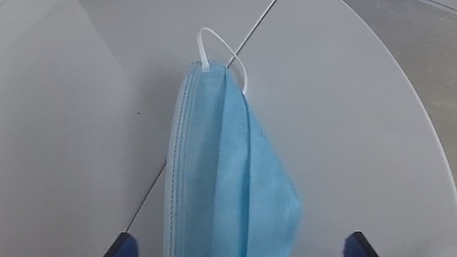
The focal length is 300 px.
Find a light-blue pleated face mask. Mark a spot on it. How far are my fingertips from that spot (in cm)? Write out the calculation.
Where the fingertips would meet: at (242, 240), depth ~ 12.9 cm
Light-blue pleated face mask: at (231, 209), depth ~ 11.8 cm
Forward = object depth - fingertip depth = 11.8 - 12.9 = -1.1 cm
Right of the fingertips ~ -0.4 cm
Down from the fingertips ~ -1.6 cm
Total distance = sqrt(forward**2 + right**2 + down**2) = sqrt((-1.1)**2 + (-0.4)**2 + (-1.6)**2) = 2.0 cm
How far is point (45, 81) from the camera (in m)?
0.253
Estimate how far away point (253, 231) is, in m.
0.116
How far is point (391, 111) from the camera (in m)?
0.169
